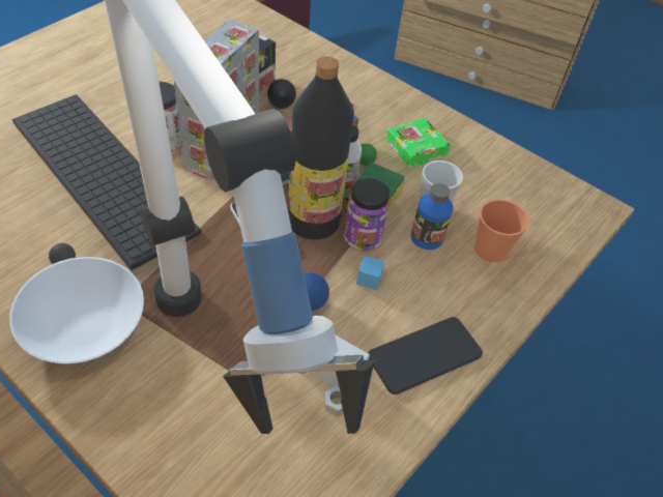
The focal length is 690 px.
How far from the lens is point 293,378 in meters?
0.97

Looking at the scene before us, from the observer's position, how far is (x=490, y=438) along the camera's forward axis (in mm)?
1768

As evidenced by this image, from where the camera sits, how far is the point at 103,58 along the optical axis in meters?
1.41

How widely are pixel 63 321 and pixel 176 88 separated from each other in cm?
39.9

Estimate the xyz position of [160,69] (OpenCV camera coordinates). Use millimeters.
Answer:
(-351, -366, 1403)

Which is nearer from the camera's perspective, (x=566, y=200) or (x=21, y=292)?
(x=21, y=292)

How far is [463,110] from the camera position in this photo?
2629mm

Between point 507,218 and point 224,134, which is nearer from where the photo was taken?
point 224,134

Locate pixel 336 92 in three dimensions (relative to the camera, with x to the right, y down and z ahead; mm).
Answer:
(6, -213, 945)

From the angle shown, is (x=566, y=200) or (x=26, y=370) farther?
(x=566, y=200)

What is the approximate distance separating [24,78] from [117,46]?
75.0 centimetres

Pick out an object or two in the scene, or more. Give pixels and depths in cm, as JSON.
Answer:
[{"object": "nut", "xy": [330, 405], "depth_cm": 92.7}, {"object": "ball", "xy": [282, 93], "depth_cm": 130.8}, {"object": "jar", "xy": [367, 213], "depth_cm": 105.7}, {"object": "bottle", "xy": [320, 153], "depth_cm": 99.2}]

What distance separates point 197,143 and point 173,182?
316 mm

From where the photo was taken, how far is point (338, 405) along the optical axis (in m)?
0.93

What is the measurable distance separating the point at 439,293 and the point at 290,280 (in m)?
0.58

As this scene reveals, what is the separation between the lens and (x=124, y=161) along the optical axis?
3.921ft

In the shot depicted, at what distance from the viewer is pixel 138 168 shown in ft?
3.89

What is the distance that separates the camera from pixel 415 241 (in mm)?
1143
